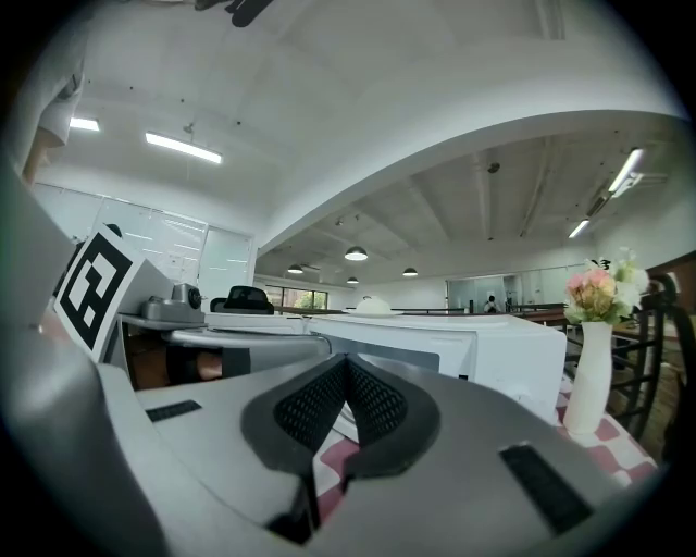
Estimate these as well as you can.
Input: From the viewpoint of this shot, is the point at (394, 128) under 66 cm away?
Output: no
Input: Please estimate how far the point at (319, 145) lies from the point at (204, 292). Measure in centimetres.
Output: approx 337.9 cm
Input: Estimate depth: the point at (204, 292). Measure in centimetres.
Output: Maybe 262.4 cm.
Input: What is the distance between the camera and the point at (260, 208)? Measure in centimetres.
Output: That's 329.4 cm.
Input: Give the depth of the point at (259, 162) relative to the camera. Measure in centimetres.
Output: The point at (259, 162) sits about 248.2 cm away.
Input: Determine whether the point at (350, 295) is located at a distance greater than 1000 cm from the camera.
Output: no
